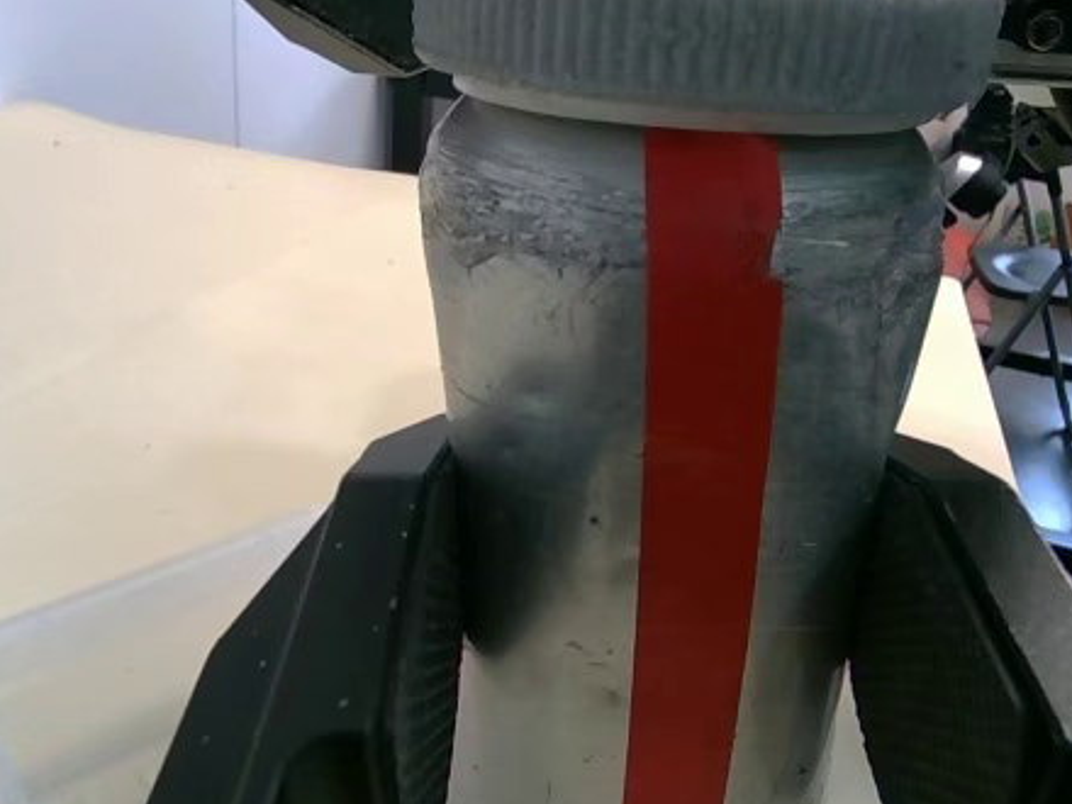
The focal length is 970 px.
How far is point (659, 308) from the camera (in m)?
0.07
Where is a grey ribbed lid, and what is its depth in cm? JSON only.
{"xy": [710, 30], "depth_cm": 6.2}
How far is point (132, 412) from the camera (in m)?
0.36
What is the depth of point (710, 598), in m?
0.08
